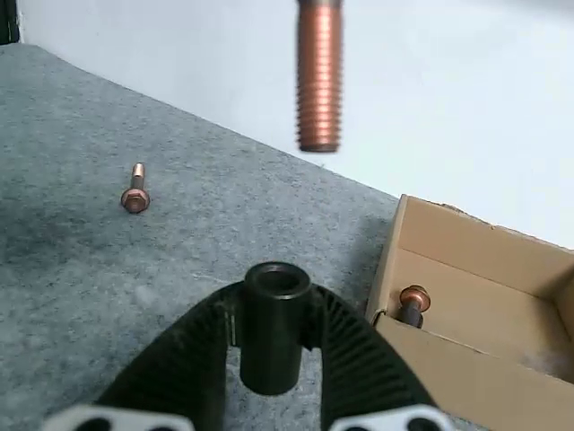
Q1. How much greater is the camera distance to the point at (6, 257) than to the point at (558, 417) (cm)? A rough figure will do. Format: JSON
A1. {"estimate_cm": 5}

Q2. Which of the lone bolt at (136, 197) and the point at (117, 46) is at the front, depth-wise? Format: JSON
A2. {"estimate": "lone bolt at (136, 197)"}

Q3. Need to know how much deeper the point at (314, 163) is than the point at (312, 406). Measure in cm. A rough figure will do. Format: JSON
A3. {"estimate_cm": 27}

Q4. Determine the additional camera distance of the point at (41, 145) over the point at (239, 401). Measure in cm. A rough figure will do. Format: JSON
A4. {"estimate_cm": 17}

